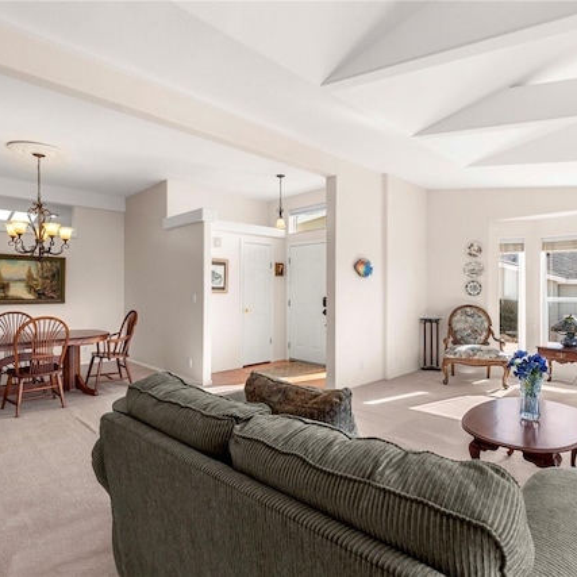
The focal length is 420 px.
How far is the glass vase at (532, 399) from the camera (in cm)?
267.0
